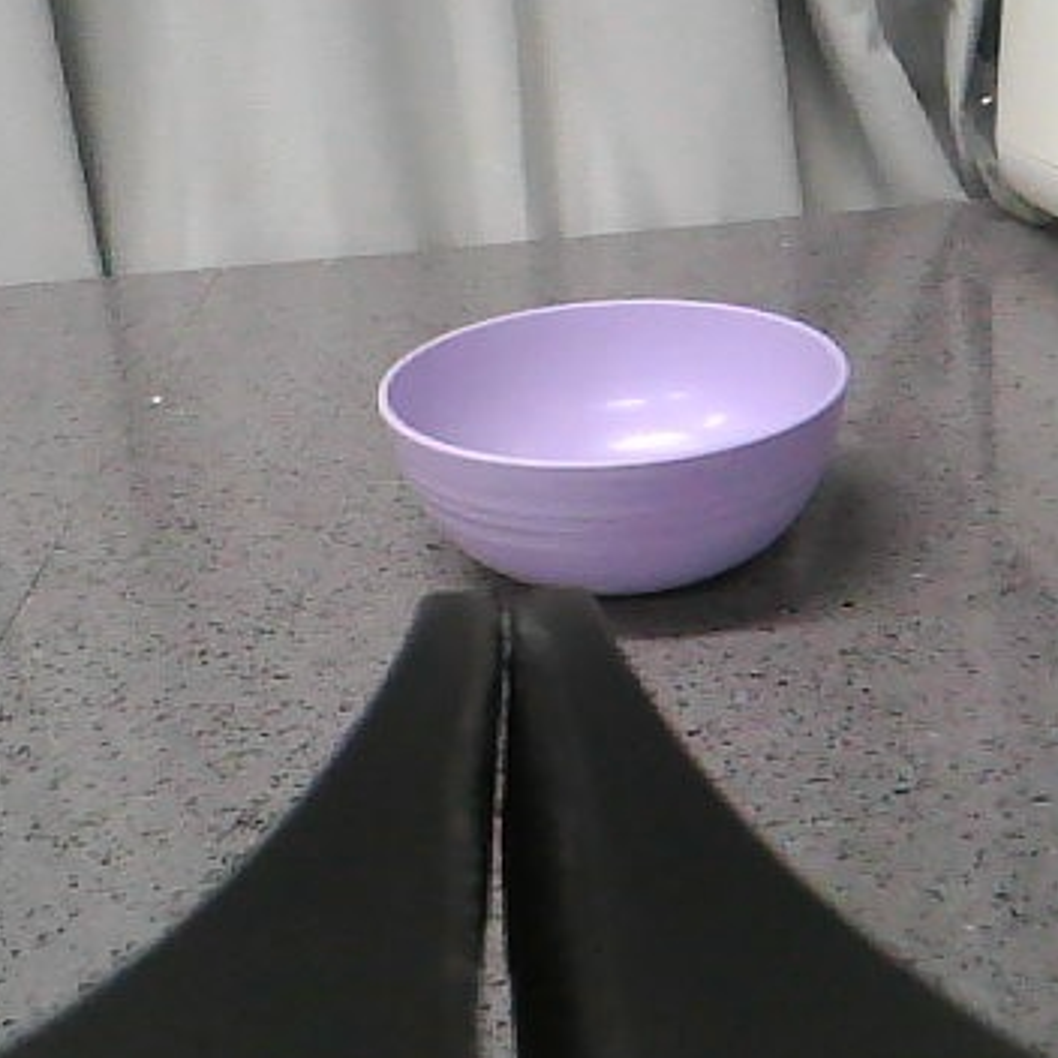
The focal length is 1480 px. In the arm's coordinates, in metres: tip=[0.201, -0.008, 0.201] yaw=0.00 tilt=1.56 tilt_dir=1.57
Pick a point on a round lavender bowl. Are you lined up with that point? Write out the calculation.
Round lavender bowl: at (617, 437)
Spot straight below the gripper: below the image
Error right in the image ≈ 0.033 m
Error up in the image ≈ 0.334 m
Image right, in the arm's axes = (cos(yaw), sin(yaw)) = (cos(0.00), sin(0.00)) = (1.000, 0.000)
Image up, in the arm's axes = (-sin(yaw), cos(yaw)) = (0.000, 1.000)
Move = error right × image right + error up × image up = 0.033 × (1.000, 0.000) + 0.334 × (0.000, 1.000) = (0.033, 0.334) m
New position = tip + move = (0.201, -0.008) + (0.033, 0.334) = (0.234, 0.326) m
Length of the move = √(0.033² + 0.334²) = 0.336 m
Lined up (within 0.02 m)? 0.336 ≥ 0.02, so no
